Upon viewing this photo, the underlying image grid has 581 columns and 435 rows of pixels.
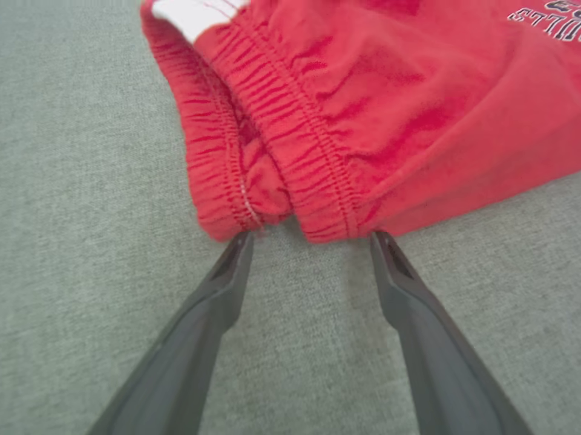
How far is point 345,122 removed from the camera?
0.089 meters

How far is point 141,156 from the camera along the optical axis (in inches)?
4.98

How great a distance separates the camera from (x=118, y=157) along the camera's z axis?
127 millimetres

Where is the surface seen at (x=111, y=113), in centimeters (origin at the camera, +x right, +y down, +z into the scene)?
(-8.2, -4.8, 13.8)

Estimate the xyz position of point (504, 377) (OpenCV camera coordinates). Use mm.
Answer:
(73, 55, 96)

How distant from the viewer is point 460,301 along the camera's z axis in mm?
104

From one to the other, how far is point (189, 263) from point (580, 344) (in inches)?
5.79

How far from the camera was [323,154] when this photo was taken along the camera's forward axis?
3.41 inches

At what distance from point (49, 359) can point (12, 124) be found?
0.357ft

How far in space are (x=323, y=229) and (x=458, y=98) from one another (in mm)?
66

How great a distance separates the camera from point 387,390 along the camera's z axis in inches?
3.69

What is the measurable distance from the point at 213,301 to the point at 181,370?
0.018 m

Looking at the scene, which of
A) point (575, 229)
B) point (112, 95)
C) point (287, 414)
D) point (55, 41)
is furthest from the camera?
point (55, 41)

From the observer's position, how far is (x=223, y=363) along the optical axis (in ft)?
0.312

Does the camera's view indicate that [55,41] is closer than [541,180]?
No

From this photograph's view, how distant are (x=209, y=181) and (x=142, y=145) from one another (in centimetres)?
5.5

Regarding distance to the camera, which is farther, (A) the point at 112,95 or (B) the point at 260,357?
(A) the point at 112,95

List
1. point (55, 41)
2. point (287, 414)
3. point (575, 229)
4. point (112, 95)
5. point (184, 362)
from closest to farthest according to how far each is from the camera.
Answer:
point (184, 362)
point (287, 414)
point (575, 229)
point (112, 95)
point (55, 41)

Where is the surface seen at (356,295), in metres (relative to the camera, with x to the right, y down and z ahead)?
(0.023, 0.028, 0.104)

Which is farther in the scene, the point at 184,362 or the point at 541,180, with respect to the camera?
the point at 541,180

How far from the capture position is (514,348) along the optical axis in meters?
0.099

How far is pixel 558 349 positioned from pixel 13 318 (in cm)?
19.0

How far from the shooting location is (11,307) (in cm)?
10.1
